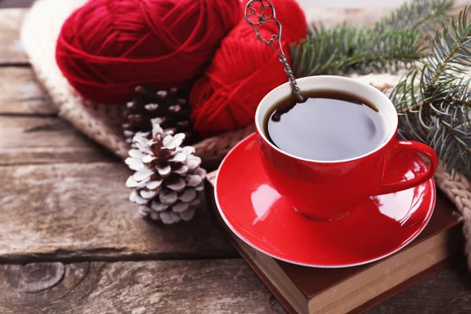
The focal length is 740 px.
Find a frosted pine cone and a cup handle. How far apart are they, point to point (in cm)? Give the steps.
Frosted pine cone: pixel (165, 176), depth ≈ 52.6 cm
Cup handle: pixel (419, 177), depth ≈ 45.8 cm
Gap in the image plane ≈ 16.4 cm
Depth gap = 52.6 − 45.8 = 6.8 cm
Total distance = √(gap in the image plane² + depth gap²) = √(16.4² + 6.8²) = 17.8 cm
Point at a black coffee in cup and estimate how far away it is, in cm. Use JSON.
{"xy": [326, 126], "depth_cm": 47.4}
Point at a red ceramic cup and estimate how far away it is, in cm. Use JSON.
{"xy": [345, 174], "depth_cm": 43.6}
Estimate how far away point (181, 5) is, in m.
0.55
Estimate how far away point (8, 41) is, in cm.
72.3
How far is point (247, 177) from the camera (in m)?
0.51
